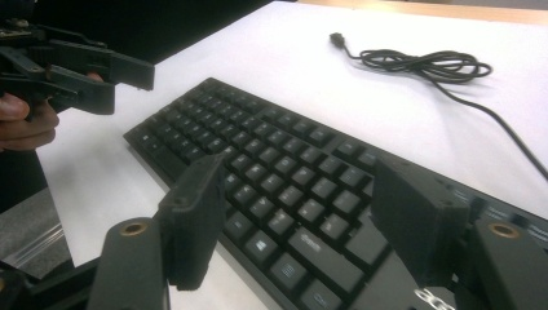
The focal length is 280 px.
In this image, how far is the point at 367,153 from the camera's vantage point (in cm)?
20.5

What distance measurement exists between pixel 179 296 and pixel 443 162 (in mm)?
213

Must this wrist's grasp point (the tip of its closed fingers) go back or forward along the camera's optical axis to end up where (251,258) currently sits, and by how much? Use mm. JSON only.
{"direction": "forward", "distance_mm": 60}

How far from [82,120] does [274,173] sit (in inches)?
12.84

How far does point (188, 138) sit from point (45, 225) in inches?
49.39

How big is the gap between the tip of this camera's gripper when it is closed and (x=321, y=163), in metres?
0.103

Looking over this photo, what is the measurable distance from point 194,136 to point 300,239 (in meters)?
0.155

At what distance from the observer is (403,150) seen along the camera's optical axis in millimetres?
229

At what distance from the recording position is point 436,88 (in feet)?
0.906

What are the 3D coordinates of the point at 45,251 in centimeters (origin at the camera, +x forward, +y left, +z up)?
(105.6, 86.2, -36.5)

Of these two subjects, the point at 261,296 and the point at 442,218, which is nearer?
the point at 442,218

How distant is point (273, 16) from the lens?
52.4 cm

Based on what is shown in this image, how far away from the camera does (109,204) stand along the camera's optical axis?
26.0 cm

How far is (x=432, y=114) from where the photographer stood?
0.251 meters

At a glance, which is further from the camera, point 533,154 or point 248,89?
point 248,89

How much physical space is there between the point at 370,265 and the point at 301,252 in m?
0.038

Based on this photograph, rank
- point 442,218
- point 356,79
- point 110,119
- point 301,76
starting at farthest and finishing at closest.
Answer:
point 110,119 > point 301,76 > point 356,79 > point 442,218

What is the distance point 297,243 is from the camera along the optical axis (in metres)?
0.170

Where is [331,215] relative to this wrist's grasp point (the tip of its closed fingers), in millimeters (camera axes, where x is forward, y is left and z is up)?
(66, -28, -32)

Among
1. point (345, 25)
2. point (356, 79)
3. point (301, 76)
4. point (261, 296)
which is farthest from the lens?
point (345, 25)

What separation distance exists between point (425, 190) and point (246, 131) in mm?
203

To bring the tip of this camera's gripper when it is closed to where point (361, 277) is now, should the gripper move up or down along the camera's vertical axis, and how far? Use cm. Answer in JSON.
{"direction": "down", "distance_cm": 5.9}

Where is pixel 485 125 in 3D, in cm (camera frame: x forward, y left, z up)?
(22.8, -17.3, 2.4)

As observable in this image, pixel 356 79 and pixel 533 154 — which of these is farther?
pixel 356 79

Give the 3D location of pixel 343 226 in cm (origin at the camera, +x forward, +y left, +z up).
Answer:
(17.0, -4.2, -4.3)

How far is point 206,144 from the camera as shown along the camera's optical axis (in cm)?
26.0

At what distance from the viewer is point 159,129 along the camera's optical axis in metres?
0.296
